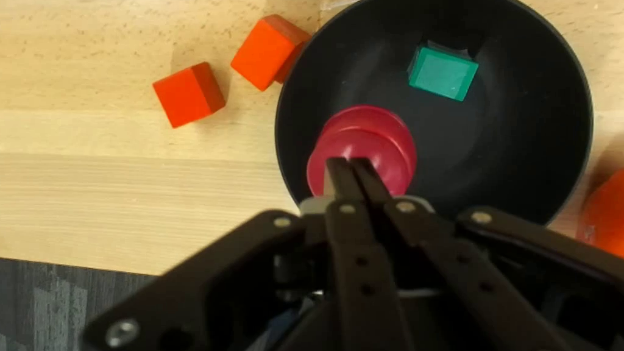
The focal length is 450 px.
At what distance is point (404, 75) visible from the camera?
30.9 centimetres

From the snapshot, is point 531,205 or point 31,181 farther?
point 31,181

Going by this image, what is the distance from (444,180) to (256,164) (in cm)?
14.6

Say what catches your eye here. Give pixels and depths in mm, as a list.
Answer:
- green block [442,75]: 272 mm

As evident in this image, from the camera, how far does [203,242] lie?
0.409m

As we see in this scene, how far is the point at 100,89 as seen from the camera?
1.202ft

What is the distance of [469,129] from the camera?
313 millimetres

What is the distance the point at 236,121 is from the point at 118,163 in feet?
0.412

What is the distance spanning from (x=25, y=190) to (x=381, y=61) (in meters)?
0.367

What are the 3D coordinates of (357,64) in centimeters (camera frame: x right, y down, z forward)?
(3.1, -7.6, 30.7)

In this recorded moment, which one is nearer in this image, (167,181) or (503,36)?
(503,36)

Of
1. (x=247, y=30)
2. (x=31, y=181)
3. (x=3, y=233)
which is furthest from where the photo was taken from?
(x=3, y=233)

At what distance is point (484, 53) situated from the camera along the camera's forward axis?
292mm

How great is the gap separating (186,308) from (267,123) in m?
0.270

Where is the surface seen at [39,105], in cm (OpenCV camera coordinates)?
(-24.4, -6.3, 38.6)

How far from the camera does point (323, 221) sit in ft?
0.422

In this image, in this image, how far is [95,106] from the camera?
37.4 centimetres

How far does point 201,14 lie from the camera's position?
0.324m
